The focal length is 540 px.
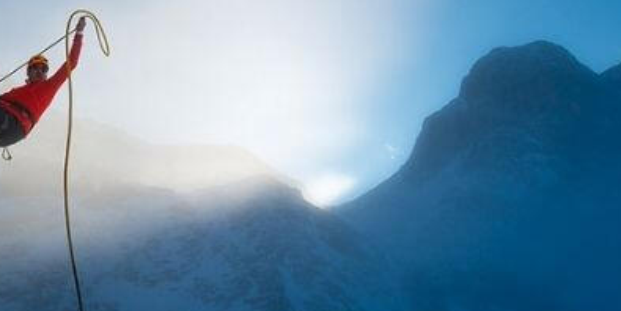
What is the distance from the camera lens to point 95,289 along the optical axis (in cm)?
6421

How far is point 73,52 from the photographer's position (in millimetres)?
9361

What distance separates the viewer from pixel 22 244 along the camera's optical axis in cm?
6568

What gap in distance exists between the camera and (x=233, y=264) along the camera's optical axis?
246 feet

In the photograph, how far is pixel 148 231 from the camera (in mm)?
77682

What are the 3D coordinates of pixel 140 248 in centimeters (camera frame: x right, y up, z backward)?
(-2291, -1241, -7361)

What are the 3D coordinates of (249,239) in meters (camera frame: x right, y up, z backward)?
(-9.06, -12.17, -80.39)

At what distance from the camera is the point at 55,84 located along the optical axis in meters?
9.12

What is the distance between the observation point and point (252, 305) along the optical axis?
69.7m

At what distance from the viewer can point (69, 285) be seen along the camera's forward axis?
61589 mm

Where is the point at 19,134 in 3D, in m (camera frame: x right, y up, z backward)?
(-4.56, 0.35, -8.43)

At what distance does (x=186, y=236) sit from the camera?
78.8 metres
